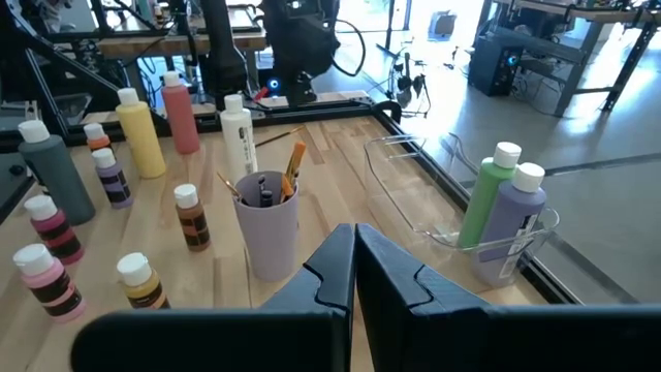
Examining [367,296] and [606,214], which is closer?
[367,296]

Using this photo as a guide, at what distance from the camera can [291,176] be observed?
393 mm

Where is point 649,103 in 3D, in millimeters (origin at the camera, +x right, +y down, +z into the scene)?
(3011, -761, 3103)

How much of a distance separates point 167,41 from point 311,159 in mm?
1239

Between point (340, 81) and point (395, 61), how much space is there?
0.862m

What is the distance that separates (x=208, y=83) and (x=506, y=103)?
309.5 cm

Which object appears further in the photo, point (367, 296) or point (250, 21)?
point (250, 21)

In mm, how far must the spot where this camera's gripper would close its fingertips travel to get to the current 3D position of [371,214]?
449

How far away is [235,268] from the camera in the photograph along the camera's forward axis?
0.456m

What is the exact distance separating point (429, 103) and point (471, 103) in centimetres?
43.5

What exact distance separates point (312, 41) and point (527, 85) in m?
3.423

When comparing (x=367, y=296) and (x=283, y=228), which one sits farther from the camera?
(x=283, y=228)

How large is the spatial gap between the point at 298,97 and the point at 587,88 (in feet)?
11.037

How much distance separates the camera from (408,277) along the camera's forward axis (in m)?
0.069

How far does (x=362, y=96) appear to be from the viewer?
3.089 ft

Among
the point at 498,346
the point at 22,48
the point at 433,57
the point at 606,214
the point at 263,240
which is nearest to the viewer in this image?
the point at 498,346

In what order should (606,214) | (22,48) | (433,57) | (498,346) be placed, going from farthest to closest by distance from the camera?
(433,57)
(606,214)
(22,48)
(498,346)

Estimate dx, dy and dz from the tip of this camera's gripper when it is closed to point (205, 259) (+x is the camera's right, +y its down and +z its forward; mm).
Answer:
(-182, 86, 358)

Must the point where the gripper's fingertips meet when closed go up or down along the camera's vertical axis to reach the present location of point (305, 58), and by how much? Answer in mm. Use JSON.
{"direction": "up", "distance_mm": 219}

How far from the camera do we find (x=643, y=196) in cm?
197.2

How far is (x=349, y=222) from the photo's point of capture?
0.535 m

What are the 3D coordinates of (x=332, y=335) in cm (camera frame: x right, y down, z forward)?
(0.0, 1.6, 3.5)

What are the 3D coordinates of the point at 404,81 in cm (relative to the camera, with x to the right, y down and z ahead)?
(57.8, -78.7, 252.7)

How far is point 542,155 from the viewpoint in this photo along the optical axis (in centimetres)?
235.3

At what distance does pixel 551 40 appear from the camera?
2976mm

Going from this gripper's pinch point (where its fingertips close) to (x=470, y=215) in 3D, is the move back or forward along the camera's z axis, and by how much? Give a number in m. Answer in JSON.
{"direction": "forward", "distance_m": 0.341}

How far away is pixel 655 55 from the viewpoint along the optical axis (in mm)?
3702
